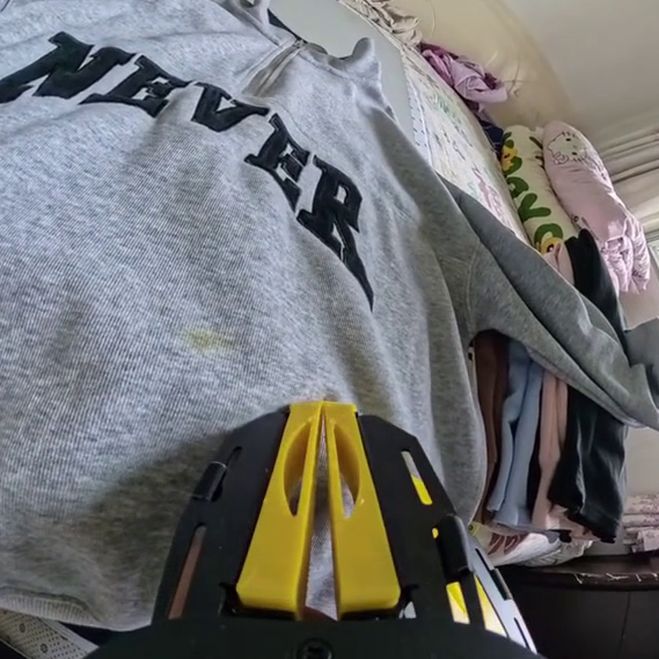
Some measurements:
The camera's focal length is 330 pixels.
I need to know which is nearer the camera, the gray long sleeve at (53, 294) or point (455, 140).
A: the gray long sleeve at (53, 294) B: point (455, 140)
A
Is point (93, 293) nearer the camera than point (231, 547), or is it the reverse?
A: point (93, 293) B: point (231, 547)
B
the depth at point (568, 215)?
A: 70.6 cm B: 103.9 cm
B
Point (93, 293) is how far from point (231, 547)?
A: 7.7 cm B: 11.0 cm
B
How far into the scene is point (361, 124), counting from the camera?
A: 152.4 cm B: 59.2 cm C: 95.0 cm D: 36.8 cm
D
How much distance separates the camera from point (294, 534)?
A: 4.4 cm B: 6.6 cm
B
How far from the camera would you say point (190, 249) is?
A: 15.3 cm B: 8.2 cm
A
